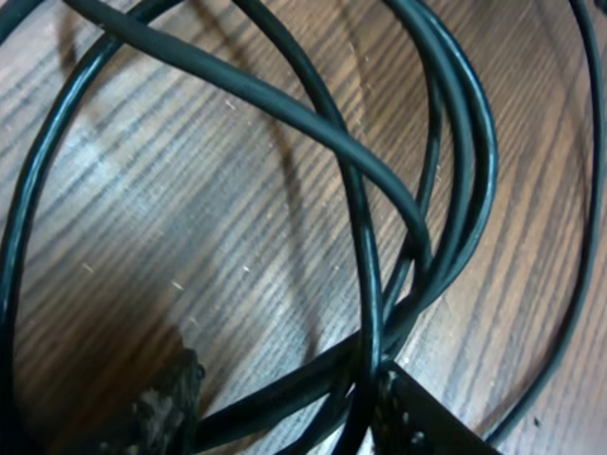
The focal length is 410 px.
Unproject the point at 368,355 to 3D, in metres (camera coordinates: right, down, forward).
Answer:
(0.014, 0.027, 0.088)

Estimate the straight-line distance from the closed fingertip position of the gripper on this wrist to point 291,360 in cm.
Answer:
2.8

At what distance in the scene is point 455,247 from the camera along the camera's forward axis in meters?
0.104

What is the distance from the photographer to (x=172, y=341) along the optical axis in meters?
0.109

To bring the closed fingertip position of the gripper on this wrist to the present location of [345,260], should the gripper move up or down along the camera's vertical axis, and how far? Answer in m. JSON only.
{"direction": "up", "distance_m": 0.023}

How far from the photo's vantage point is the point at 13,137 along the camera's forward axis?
96mm

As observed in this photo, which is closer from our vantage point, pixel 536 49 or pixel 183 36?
pixel 183 36

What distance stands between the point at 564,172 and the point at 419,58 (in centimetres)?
8.5

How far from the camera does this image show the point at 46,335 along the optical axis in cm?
9.7

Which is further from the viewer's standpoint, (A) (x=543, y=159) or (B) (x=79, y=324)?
(A) (x=543, y=159)

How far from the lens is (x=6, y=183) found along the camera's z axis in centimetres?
9.5

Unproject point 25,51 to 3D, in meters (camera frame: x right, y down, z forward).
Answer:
(-0.069, -0.044, 0.098)

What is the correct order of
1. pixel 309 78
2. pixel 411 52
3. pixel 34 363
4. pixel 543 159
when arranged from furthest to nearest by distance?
pixel 543 159, pixel 411 52, pixel 309 78, pixel 34 363

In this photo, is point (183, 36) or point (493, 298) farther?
point (493, 298)

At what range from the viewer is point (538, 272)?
0.168 m

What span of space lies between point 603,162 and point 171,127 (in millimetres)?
184

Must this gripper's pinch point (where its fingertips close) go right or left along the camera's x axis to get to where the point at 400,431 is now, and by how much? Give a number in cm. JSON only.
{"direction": "right", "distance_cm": 2.0}

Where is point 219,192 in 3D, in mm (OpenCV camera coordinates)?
(-24, -10, 116)

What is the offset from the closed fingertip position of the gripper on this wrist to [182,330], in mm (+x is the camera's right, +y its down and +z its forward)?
(-29, -6, 15)

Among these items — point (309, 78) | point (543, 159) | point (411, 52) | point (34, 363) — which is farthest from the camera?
point (543, 159)

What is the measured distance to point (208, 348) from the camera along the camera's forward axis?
113 millimetres

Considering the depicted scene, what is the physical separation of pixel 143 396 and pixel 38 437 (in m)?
0.050

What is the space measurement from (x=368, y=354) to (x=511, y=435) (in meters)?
0.109

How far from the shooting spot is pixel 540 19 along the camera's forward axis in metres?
0.177

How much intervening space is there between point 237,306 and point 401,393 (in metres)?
0.057

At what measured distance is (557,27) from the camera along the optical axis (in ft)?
0.595

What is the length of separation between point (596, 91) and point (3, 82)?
0.736 ft
